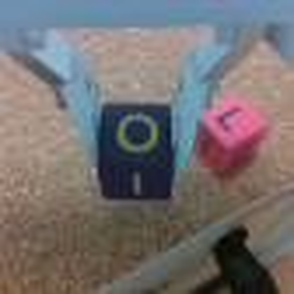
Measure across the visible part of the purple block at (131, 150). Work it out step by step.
Real size ≈ 3.3 cm
Edges: (99, 150), (169, 150)
Size in pixels = 169 - 99 = 70 px
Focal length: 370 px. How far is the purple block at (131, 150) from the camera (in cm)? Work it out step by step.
Distance from the camera = focal length · real size / size in pixels = 370 · 3.3 / 70 = 17.4 cm
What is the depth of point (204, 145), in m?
0.241
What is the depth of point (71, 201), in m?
0.233
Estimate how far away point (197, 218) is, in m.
0.229
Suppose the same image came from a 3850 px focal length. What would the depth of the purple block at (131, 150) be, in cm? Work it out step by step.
Distance from the camera = focal length · real size / size in pixels = 3850 · 3.3 / 70 = 181.5 cm
